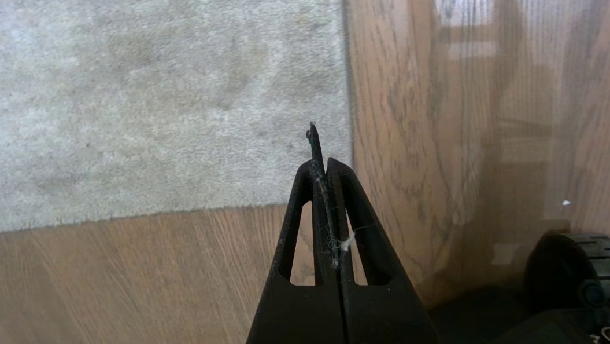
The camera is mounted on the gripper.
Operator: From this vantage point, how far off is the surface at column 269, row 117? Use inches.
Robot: 17.6 inches.
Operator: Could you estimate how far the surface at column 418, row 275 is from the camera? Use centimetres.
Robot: 55.2 centimetres.
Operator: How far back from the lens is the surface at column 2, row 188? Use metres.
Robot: 0.502 metres.
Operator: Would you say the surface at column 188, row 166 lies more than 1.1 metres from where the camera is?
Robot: No.
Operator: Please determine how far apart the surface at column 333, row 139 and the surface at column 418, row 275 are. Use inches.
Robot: 9.9 inches.
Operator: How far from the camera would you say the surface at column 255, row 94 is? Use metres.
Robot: 0.439 metres.
